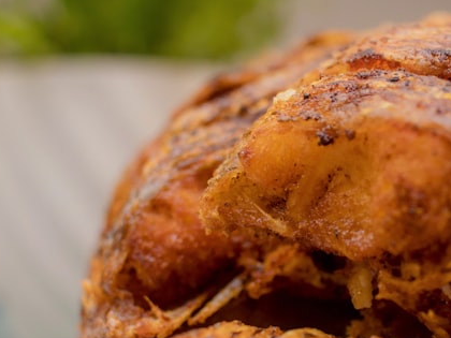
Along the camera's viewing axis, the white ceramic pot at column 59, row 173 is 47.3 cm out.
